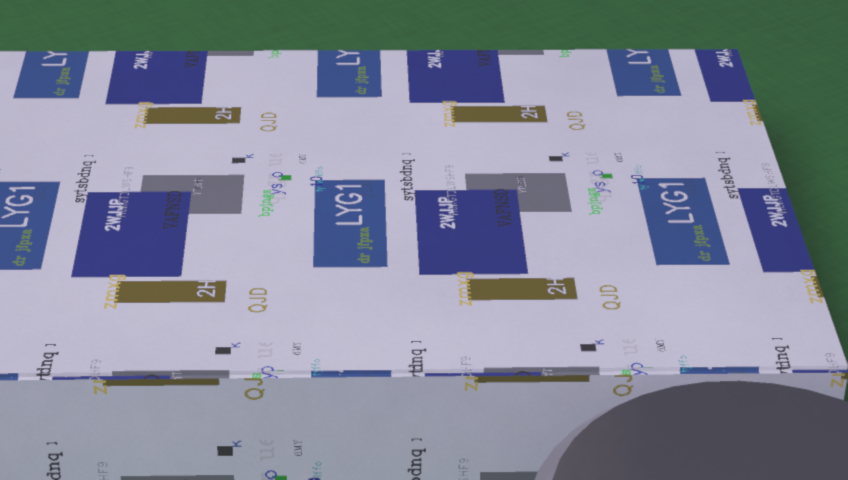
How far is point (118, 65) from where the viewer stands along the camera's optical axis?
501 mm

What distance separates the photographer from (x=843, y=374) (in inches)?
15.79

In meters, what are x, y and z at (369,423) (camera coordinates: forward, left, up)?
(0.404, 0.011, -0.037)

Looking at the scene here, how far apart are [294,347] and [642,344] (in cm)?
7.0

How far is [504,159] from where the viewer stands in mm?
466

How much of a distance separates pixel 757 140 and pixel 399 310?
0.110 meters

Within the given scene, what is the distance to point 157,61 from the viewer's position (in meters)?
0.503

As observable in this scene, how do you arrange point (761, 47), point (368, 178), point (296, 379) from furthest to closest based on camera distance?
1. point (761, 47)
2. point (368, 178)
3. point (296, 379)

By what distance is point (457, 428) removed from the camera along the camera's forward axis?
405mm

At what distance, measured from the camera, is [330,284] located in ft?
1.385

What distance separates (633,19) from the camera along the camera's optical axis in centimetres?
59.8

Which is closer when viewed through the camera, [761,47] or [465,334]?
[465,334]

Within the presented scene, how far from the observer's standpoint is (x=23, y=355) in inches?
15.75

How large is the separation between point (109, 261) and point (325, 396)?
0.202ft

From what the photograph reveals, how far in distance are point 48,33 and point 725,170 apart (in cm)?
22.1

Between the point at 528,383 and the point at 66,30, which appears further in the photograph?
the point at 66,30

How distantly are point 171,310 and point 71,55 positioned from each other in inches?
4.55

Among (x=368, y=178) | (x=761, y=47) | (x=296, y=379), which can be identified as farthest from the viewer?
(x=761, y=47)

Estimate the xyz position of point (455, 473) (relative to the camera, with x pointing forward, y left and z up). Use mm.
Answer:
(412, -6, -48)

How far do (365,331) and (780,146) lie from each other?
17.3 centimetres

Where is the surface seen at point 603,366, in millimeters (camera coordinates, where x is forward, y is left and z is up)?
(400, -36, -25)

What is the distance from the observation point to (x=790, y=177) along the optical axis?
0.524 metres
